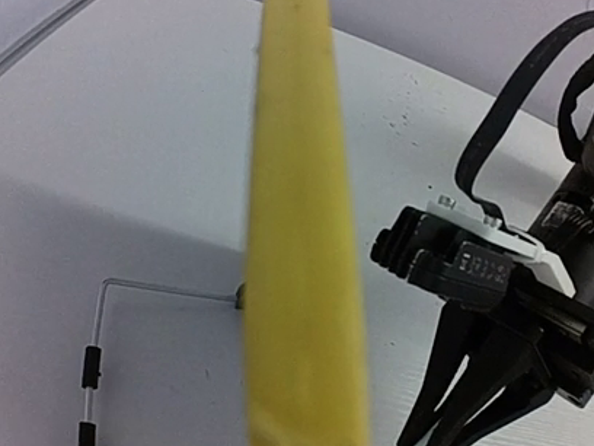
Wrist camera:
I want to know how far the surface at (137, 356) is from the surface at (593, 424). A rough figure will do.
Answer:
38cm
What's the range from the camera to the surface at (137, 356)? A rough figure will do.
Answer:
32cm
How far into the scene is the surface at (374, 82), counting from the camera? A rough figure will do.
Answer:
57cm
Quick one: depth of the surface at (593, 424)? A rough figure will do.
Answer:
36cm
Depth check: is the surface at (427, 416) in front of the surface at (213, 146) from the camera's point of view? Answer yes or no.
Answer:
yes
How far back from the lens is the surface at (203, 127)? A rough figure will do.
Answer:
46cm
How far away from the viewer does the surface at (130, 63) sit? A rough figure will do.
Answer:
50cm
